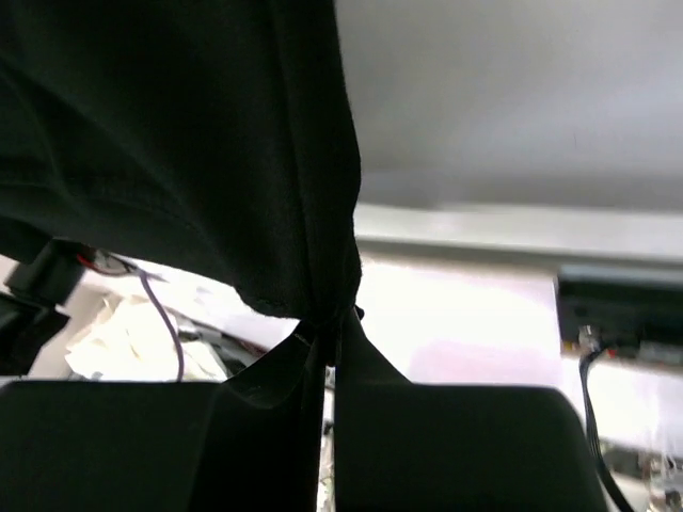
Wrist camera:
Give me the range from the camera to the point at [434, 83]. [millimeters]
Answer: 117 mm
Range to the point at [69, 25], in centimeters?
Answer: 11.9 cm
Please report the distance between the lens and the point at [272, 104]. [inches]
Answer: 4.4 in
